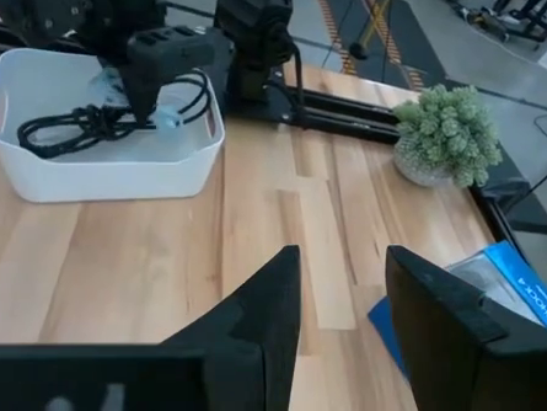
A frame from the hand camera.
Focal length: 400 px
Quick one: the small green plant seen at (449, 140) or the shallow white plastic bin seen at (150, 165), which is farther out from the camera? the small green plant
